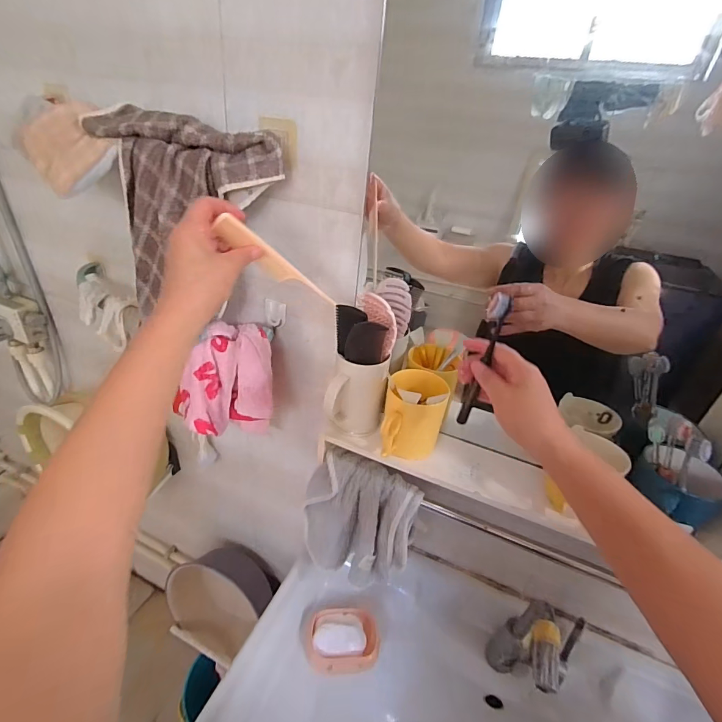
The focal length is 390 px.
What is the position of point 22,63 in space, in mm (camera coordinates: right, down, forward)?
(-544, -477, 628)

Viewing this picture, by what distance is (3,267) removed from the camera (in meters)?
0.894

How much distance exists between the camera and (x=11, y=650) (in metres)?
0.209

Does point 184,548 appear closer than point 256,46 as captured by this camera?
No

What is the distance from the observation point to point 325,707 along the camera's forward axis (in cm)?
62.4

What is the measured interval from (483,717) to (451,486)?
0.466 meters

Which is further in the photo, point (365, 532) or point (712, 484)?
point (365, 532)

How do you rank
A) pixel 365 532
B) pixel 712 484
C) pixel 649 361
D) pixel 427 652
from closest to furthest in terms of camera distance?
1. pixel 712 484
2. pixel 649 361
3. pixel 365 532
4. pixel 427 652

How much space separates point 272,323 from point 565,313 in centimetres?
47.4

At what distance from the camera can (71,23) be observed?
0.563 m

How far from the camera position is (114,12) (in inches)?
20.86

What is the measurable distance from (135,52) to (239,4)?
0.179m

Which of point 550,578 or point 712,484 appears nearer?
point 712,484

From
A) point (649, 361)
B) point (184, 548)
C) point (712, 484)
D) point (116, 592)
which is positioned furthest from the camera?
point (184, 548)

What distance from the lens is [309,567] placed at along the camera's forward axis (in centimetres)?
76.6

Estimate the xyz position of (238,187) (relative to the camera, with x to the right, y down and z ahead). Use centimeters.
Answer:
(-15.6, -22.1, 49.8)

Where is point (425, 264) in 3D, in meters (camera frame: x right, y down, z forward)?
(0.149, -0.223, 0.907)

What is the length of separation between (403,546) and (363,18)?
27.40 inches

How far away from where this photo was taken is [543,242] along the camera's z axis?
0.948 metres

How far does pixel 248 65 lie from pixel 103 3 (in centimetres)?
23.5

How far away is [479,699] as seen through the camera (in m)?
0.680

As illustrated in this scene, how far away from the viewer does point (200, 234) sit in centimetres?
34.3

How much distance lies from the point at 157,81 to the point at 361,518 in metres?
0.710
